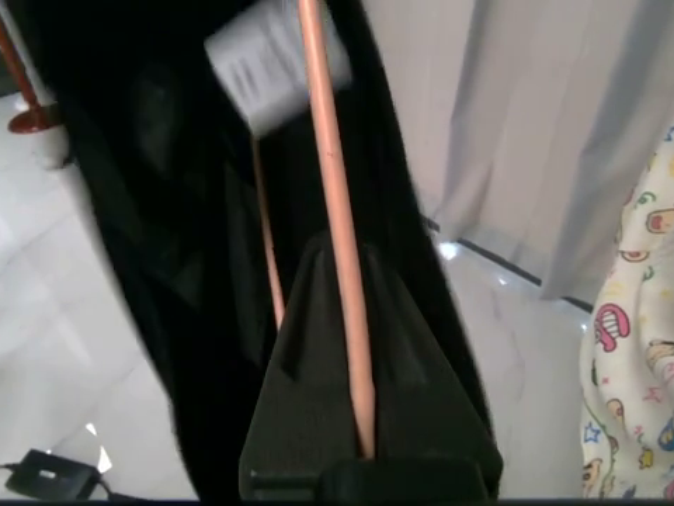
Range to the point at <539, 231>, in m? 1.492 m
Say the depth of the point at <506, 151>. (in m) 1.449 m
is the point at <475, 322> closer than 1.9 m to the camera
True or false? True
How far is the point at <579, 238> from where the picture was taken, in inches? 53.4 in
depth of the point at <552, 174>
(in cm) 137.0 cm
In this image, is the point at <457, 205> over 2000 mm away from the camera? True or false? False
